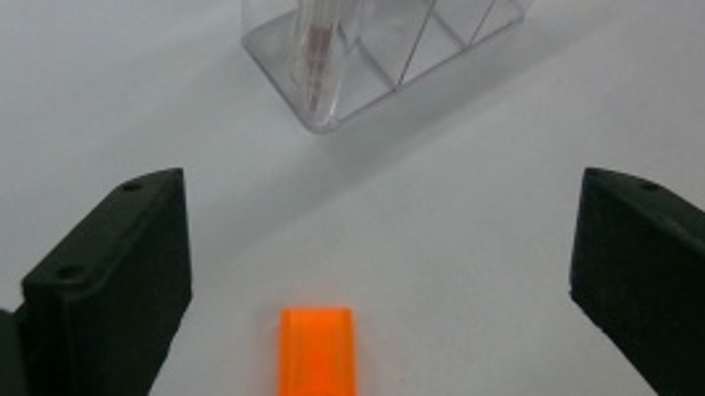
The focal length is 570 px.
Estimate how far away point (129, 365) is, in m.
0.074
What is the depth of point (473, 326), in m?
0.206
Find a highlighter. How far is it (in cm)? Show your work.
Position in the image: (315, 373)
Opposite edges: (279, 392), (357, 392)
Size in the image = 357 - 279 = 78 px
True size: about 2.4 cm
Depth = focal length * true size / size in the image = 570 * 2.4 / 78 = 17.5 cm
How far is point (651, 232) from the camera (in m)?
0.079
